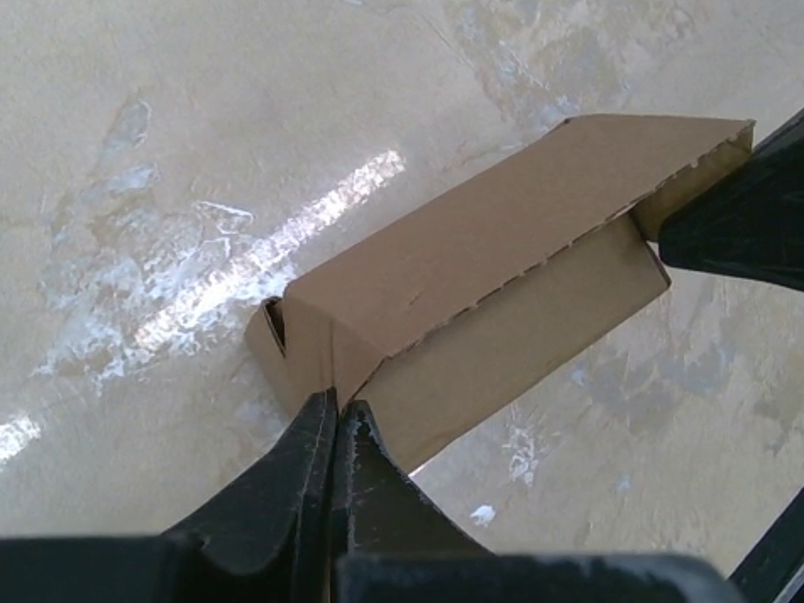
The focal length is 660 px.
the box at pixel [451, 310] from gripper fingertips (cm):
3.6
